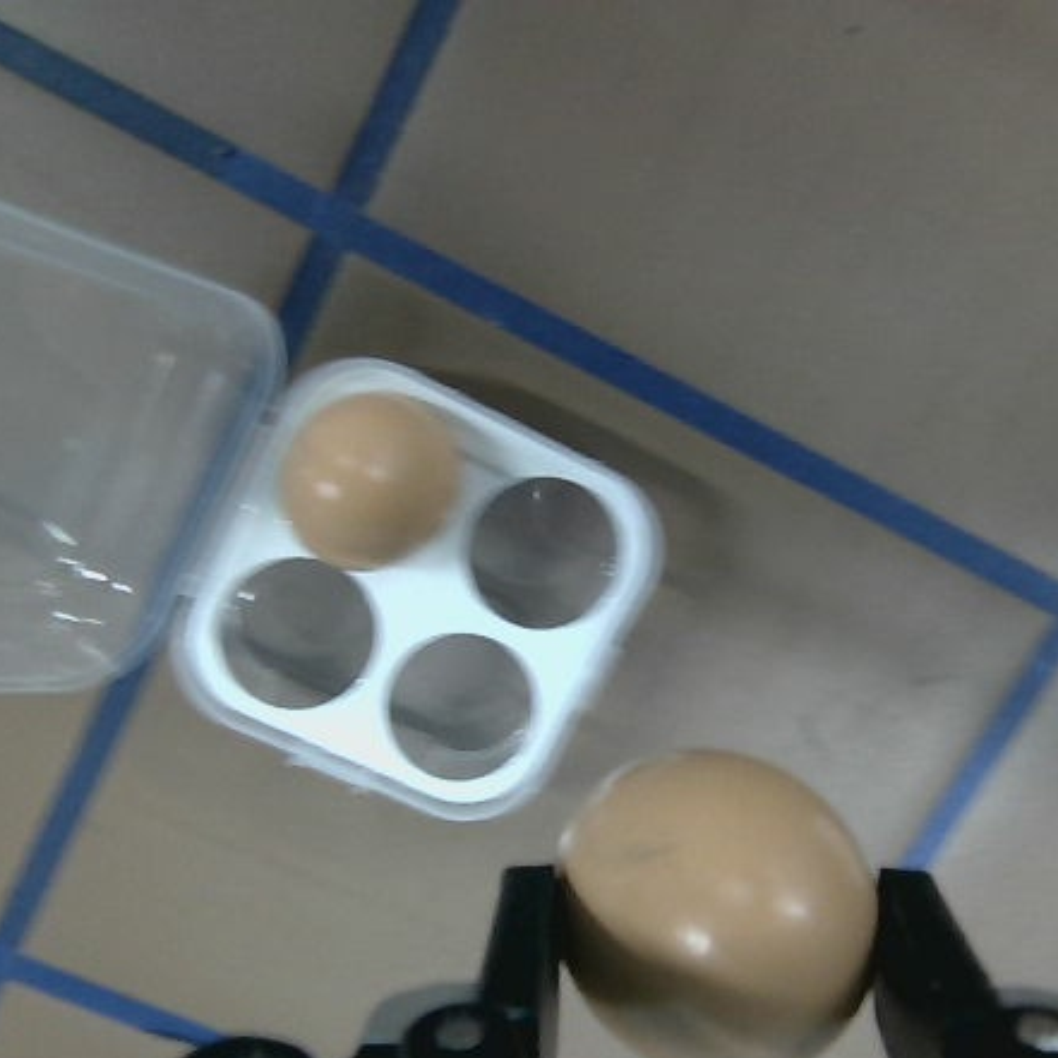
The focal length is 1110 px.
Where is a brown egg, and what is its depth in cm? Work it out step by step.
Location: (718, 912)
Edges: (567, 918), (876, 918)
Span in pixels = 876 - 567 = 309 px
Real span ≈ 4.0 cm
Depth = focal length * real span / span in pixels = 1110 * 4.0 / 309 = 14.4 cm
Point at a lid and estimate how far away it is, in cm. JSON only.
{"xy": [37, 459], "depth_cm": 30.1}
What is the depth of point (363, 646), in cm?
32.1
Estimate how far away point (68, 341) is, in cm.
29.8
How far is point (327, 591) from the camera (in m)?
0.316
